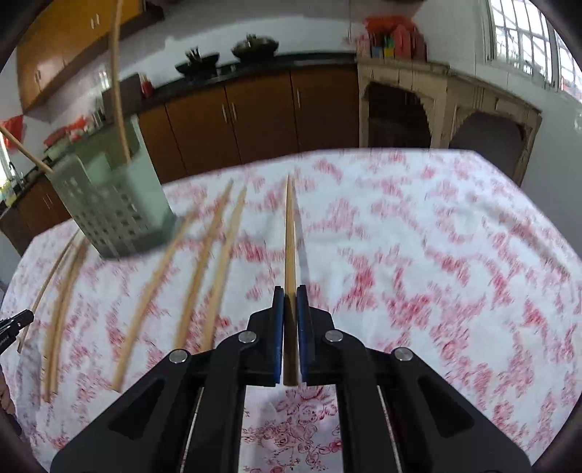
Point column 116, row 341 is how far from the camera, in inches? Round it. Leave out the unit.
6

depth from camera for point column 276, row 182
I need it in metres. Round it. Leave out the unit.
0.30

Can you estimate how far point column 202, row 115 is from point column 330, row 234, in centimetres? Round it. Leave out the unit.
127

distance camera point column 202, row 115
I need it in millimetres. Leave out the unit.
1113

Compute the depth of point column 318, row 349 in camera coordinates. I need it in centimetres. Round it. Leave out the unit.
8

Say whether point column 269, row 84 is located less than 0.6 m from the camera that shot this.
No.

